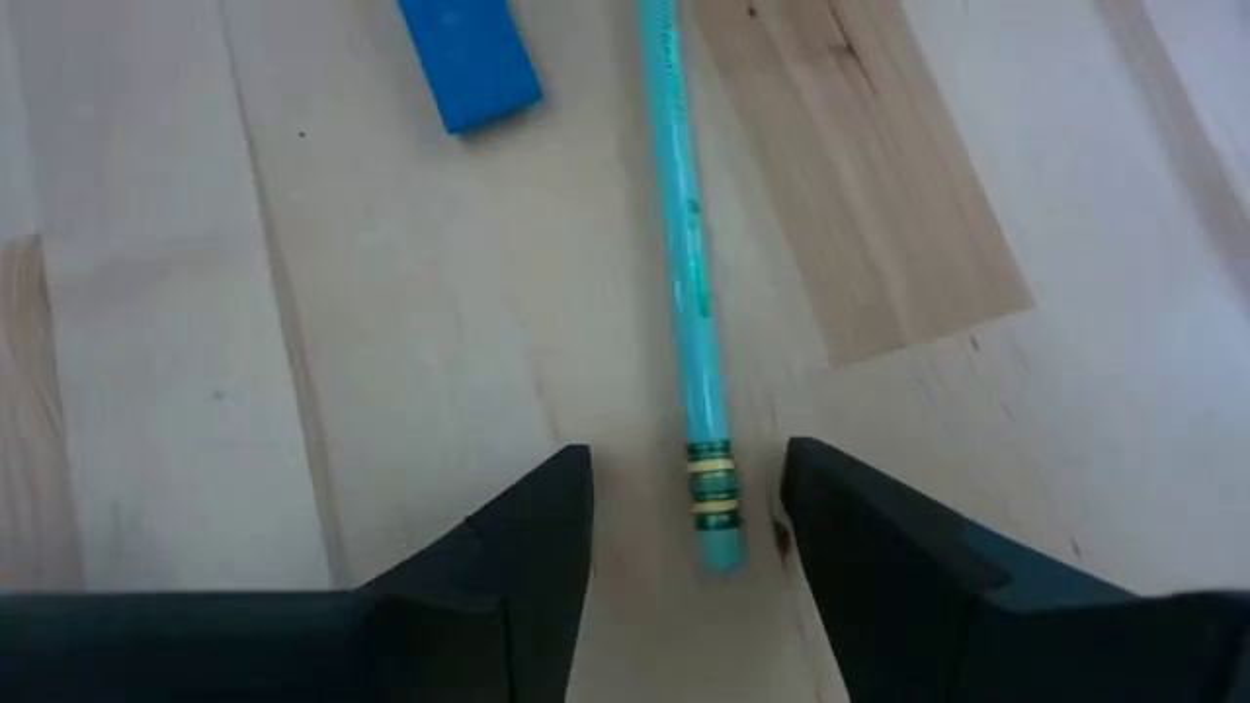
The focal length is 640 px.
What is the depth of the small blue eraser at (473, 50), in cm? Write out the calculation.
Actual size ~ 1.6 cm
Edges: (425, 69), (516, 34)
Size in pixels = sqrt((516 - 425)**2 + (69 - 34)**2) = 97 px
Depth = focal length * actual size / size in pixels = 640 * 1.6 / 97 = 10.6 cm
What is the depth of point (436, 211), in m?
0.10
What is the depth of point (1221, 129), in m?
0.10
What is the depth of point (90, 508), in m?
0.10
